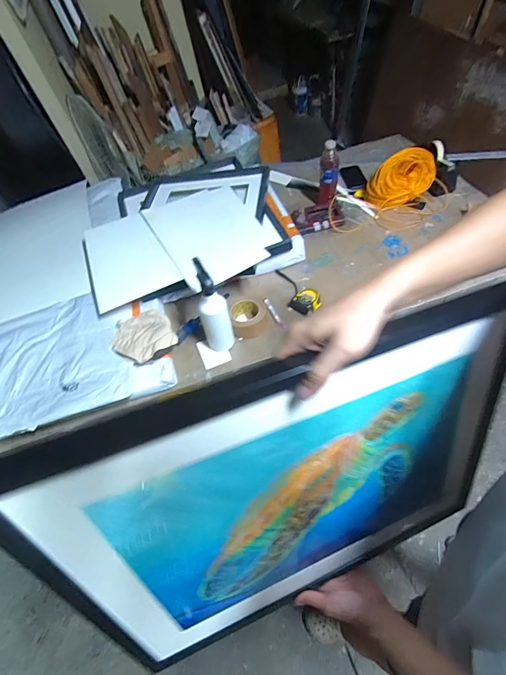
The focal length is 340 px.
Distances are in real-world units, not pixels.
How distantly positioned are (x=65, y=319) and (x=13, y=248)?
598 mm

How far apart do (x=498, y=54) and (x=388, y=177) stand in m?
1.526

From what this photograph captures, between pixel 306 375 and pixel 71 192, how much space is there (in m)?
1.484

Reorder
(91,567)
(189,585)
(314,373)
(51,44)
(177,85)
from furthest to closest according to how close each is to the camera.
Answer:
1. (177,85)
2. (51,44)
3. (189,585)
4. (91,567)
5. (314,373)

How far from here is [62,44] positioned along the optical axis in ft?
5.847

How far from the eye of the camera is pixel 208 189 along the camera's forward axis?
1.256 meters

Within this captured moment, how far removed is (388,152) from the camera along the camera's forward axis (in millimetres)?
1447

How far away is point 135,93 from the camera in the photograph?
1.935 meters

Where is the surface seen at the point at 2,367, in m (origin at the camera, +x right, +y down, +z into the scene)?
(-0.636, 0.090, 0.913)

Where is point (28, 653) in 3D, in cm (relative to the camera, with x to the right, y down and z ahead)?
(-81.0, 115.1, 114.4)

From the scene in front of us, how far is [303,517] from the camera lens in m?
0.416

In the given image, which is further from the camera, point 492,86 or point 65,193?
point 492,86

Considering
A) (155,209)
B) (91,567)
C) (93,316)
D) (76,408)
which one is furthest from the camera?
(155,209)

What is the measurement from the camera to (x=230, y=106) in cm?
222.7

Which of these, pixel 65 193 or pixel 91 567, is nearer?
pixel 91 567

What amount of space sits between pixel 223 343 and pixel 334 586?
600mm

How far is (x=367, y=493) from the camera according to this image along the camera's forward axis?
1.458 ft

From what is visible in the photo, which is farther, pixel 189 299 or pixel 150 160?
pixel 150 160

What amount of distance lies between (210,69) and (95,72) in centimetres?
86.9

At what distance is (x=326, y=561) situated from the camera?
19.11 inches

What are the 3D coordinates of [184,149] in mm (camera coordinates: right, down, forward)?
(-346, -965, 1971)

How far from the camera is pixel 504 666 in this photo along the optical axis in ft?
0.828

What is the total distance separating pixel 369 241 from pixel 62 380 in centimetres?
100.2
